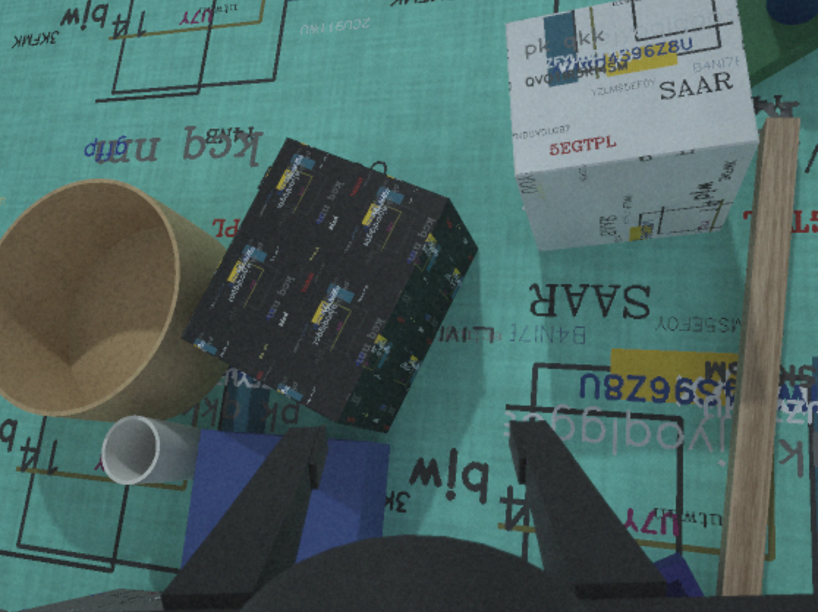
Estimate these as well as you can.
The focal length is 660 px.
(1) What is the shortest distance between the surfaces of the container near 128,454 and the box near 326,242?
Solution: Approximately 5 cm
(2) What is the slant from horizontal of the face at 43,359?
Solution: Approximately 89 degrees
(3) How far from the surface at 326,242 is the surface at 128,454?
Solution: Approximately 17 cm
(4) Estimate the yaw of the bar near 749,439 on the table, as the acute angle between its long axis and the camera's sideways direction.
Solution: Approximately 79 degrees
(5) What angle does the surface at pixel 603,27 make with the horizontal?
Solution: Approximately 0 degrees
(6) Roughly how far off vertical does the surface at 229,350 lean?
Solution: Approximately 90 degrees
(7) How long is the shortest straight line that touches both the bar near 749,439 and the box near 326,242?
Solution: Approximately 14 cm
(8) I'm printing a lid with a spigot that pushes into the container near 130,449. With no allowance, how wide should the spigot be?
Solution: Approximately 3 cm
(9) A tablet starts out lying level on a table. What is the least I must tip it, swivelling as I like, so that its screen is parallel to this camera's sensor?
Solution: Approximately 22 degrees
